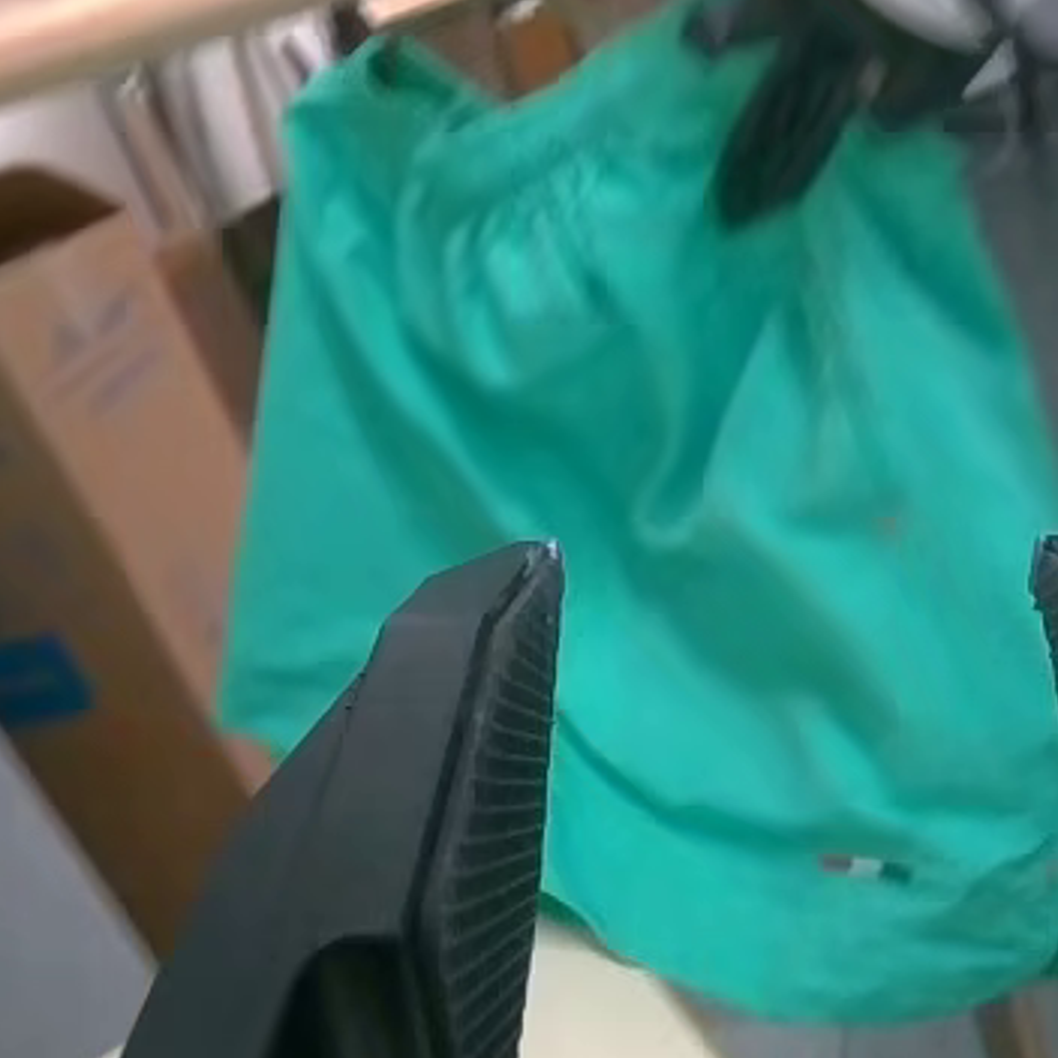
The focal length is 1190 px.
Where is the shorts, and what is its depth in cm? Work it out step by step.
Location: (674, 563)
Opposite edges: (595, 52), (680, 983)
Size in pixels = sqrt((680 - 595)^2 + (983 - 52)^2) = 935 px
Physical size: about 27.6 cm
Depth = focal length * physical size / size in pixels = 1190 * 27.6 / 935 = 35.1 cm
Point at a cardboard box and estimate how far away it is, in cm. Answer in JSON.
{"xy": [43, 437], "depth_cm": 88.9}
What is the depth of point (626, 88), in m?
0.343
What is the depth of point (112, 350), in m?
0.952
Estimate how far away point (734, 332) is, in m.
0.359
